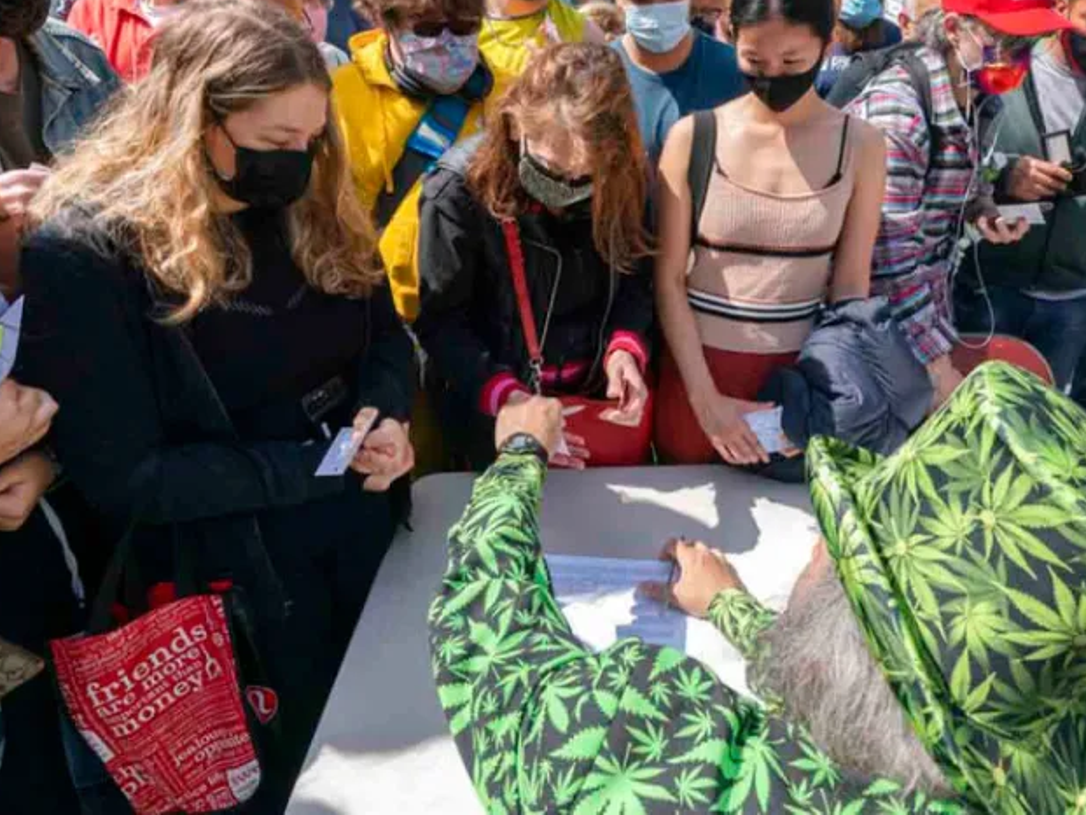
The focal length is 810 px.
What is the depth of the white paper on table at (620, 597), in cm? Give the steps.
Edges: (547, 555), (684, 649)
Actual span ≈ 30.7 cm
Span in the image = sqrt((684 - 547)^2 + (649 - 555)^2) = 166 px
Depth = focal length * actual span / span in the image = 810 * 30.7 / 166 = 149.8 cm
